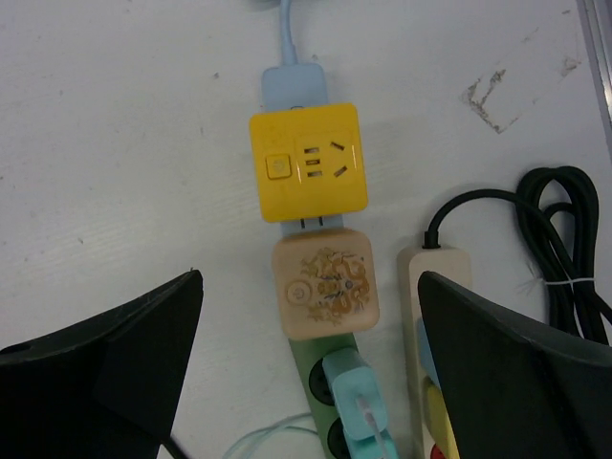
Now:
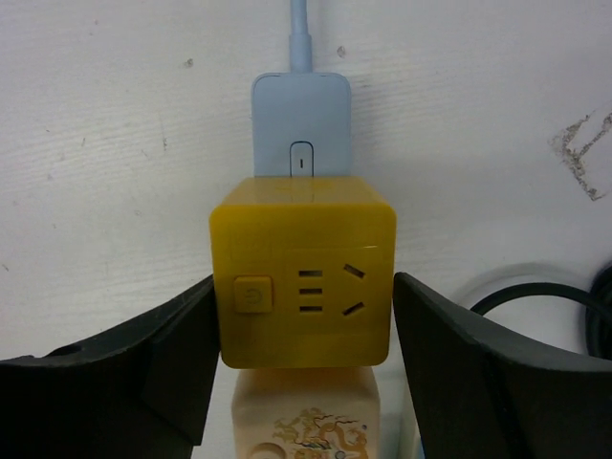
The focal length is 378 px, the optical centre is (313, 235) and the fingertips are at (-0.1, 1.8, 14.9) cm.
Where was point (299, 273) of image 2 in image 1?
[304, 150]
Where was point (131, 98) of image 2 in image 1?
[175, 102]
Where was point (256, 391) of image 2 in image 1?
[286, 240]
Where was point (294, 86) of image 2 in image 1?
[287, 73]
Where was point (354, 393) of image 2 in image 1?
[350, 234]
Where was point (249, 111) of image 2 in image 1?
[259, 101]
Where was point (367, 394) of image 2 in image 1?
[359, 233]
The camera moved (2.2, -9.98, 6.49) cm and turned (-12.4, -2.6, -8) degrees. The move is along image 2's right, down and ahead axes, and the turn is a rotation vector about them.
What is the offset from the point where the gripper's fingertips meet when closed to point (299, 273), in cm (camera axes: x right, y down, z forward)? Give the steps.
In image 1: (304, 150)
Lens distortion: small
With the camera's turn undone = (304, 150) rotated by (12.4, 2.6, 8) degrees = (340, 59)
Disparity in y = 59 − 273 = -214 px
Pixels from centre = 59 − 235 = -176 px
Depth = (focal length × move down − pixels from centre × move ahead) ÷ disparity = (378 × (-9.98) − (-176) × 6.49) ÷ (-214) = (-3772.44 − (-1142.24)) ÷ (-214) = -2630.2 ÷ (-214) = 12.3 cm
Right of the camera = (x − centre x) × depth ÷ focal length = (299 − 313) × 12.3 ÷ 378 = -0.5 cm
Down from the camera = (y − centre y) × depth ÷ focal length = (273 − 235) × 12.3 ÷ 378 = 1.2 cm
Offset = (right, down, depth) − fingertips = (-0.5, 1.2, 12.3) − (-0.1, 1.8, 14.9) = (-0.4, -0.6, -2.6) cm
Between the fingers? no
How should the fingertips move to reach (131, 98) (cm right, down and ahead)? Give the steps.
In image 1: (175, 102)
Lens distortion: small
With the camera's turn undone = (175, 102) rotated by (12.4, 2.6, 8) degrees = (207, -16)
Disparity in y = -16 − 98 = -114 px
Pixels from centre = -16 − 235 = -251 px
Depth = (focal length × move down − pixels from centre × move ahead) ÷ disparity = (378 × (-9.98) − (-251) × 6.49) ÷ (-114) = (-3772.44 − (-1628.99)) ÷ (-114) = -2143.45 ÷ (-114) = 18.8 cm
Right of the camera ≈ -9.2 cm
Down from the camera ≈ -6.9 cm
Offset = (right, down, depth) − fingertips = (-9.2, -6.9, 18.8) − (-0.1, 1.8, 14.9) = (-9.1, -8.7, 3.9) cm
Between the fingers? no
